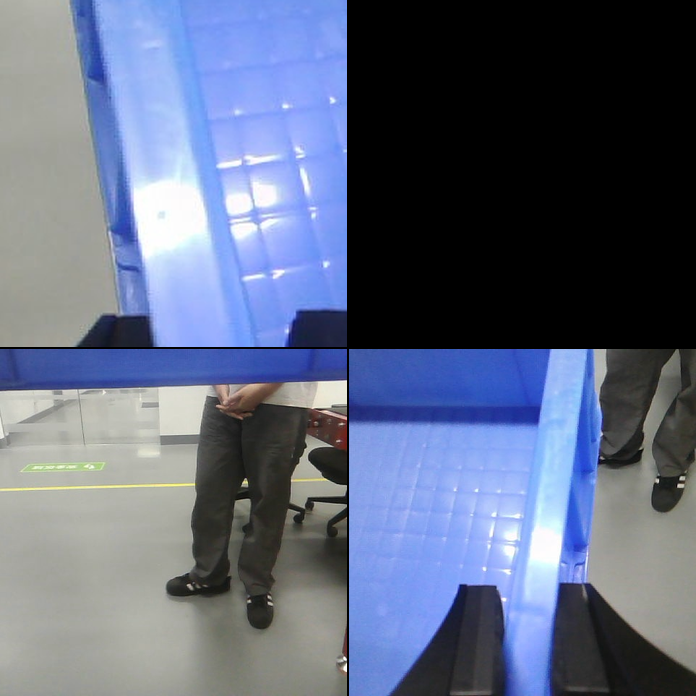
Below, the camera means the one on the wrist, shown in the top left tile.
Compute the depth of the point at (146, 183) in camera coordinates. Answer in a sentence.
The point at (146, 183) lies at roughly 10.8 centimetres from the camera.
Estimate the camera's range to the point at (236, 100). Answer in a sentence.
The point at (236, 100) has a depth from the camera of 29.1 centimetres.
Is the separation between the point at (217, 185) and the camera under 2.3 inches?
nope
